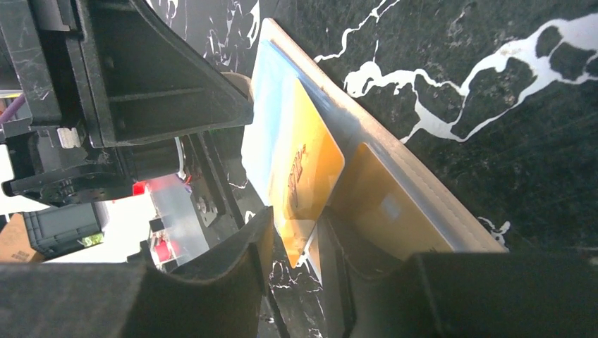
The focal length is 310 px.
### What's the camera's distance to point (168,14), in centimeters? A rough figure will do.
30

### Depth reading at point (84,74), in centimeters? A rough figure will do.
13

### Depth to point (57,232), please. (Unit: centimeters) A rough figure will do.
182

### What's nearer the camera in this picture, point (571,220) or point (191,114)?
point (571,220)

### Find the distance between point (66,103) and the camera. (Unit: centimeters) A rough figure will do.
13

